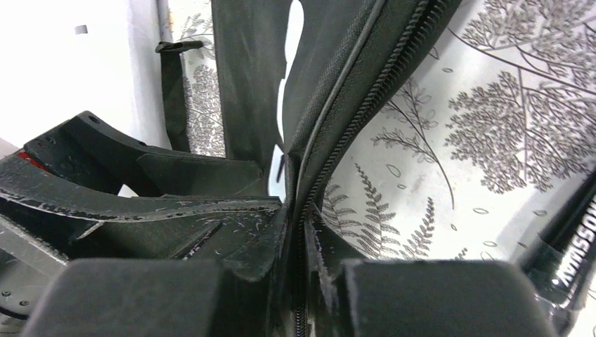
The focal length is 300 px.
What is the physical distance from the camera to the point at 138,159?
0.619ft

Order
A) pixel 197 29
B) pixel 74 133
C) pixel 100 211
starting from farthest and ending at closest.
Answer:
1. pixel 197 29
2. pixel 74 133
3. pixel 100 211

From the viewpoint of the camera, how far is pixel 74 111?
0.870ft

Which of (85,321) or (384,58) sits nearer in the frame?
(85,321)

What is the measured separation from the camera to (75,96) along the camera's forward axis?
0.260 meters

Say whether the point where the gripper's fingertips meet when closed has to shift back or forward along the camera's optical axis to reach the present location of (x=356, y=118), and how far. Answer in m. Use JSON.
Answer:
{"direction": "back", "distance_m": 0.040}

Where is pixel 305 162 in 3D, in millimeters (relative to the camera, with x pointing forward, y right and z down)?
(120, 2, -4)

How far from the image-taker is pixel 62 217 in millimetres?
121

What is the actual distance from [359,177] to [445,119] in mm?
55

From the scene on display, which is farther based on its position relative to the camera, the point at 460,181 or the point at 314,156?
the point at 460,181

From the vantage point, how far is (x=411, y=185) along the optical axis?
0.505 feet

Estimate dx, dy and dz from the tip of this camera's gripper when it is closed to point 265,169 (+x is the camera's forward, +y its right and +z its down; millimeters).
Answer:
(67, -24, -20)

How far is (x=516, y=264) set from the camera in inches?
4.75

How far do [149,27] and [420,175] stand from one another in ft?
0.796

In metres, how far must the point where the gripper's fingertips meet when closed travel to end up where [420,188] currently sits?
0.061

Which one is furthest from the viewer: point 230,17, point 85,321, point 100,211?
point 230,17

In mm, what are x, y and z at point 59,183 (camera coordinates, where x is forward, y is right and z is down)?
(122, -98, 5)

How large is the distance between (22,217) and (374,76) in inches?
5.35

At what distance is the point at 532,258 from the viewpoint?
11.2cm

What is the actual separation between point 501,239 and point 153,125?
264mm

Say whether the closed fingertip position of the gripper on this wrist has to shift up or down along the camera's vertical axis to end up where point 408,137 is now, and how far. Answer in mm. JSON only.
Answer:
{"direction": "up", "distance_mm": 35}

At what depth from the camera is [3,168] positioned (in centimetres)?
10.9

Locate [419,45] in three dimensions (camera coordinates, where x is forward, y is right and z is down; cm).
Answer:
(10.1, 4.0, -4.2)

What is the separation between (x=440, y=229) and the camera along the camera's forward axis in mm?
149

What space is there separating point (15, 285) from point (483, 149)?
0.222m

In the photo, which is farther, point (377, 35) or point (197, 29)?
point (197, 29)

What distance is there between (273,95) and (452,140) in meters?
0.114
